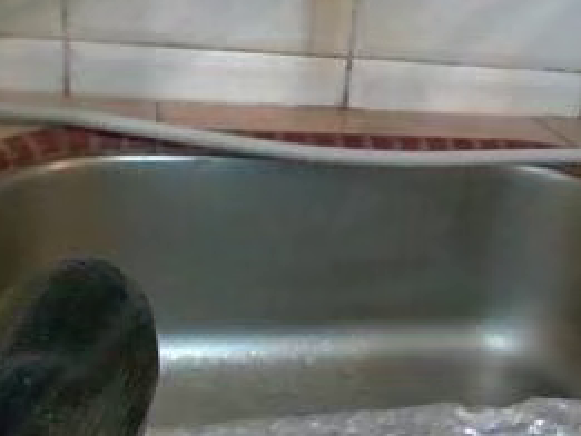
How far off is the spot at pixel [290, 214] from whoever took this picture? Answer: 0.569 metres from the camera.
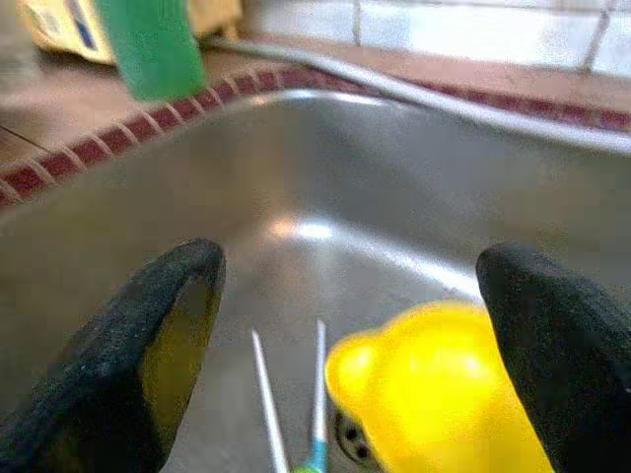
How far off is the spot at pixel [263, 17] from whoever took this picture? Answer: 0.405 metres from the camera.
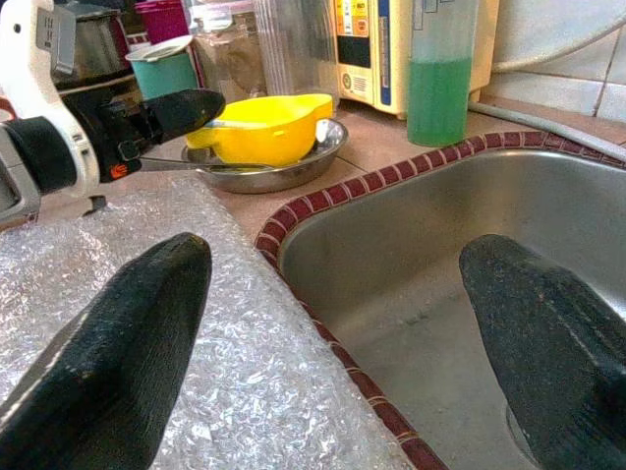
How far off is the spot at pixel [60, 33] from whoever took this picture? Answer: 0.229 metres from the camera.
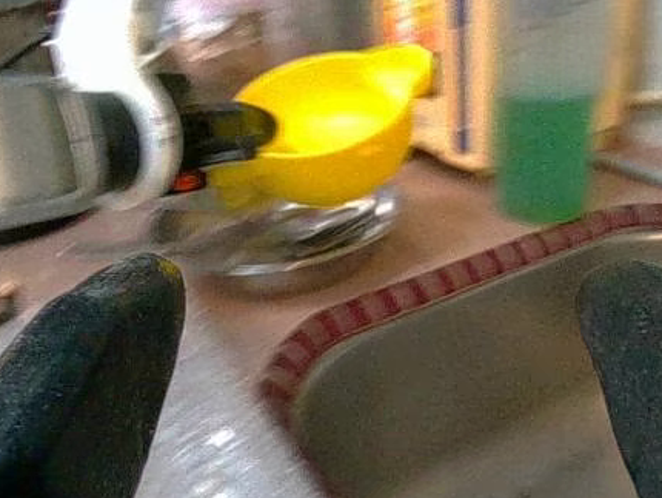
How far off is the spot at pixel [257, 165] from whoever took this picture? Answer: 0.328 metres from the camera.
